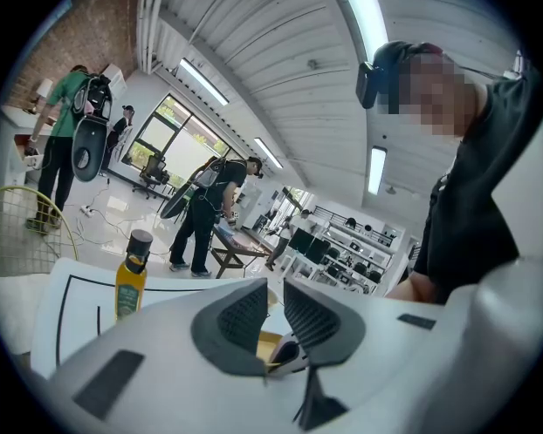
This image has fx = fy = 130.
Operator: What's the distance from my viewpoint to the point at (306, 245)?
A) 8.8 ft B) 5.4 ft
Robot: A)
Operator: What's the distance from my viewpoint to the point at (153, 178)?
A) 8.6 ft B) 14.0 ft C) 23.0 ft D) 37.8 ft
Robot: A)
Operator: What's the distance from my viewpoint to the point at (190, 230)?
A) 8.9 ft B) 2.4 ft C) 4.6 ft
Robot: C)
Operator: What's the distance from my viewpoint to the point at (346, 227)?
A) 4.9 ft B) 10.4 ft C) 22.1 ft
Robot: B)
